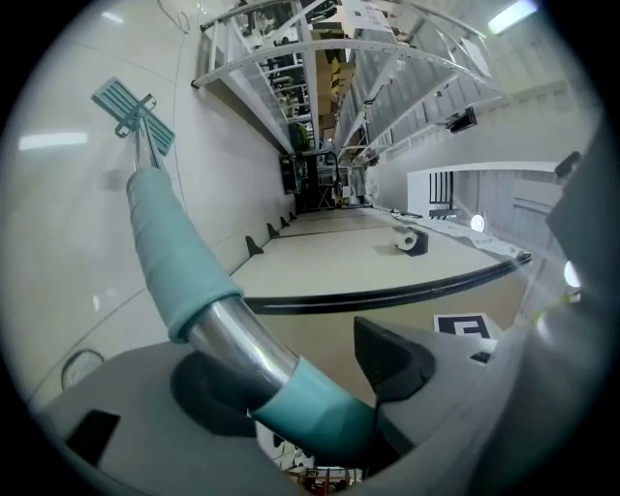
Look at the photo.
Guess how far the point at (265, 280) is from the lens. [metres] Number only.
Answer: 0.61
Can you measure the point at (266, 279) to the point at (408, 201), in metres? Number only.
Answer: 3.79
please estimate depth for the point at (408, 201)
[metres] Number only.
Answer: 3.09
What's the length of the vector from the point at (393, 137) to the point at (269, 120), in metres? Number only.
Answer: 2.06
Along the viewing direction, how far away is the point at (393, 137), in metres? Number only.
Answer: 1.87
So how far away from us is the point at (266, 279) in this picture, in metres? Number only.
Answer: 0.62
5 metres: is the point at (291, 189) farther than that from the camera?
Answer: no
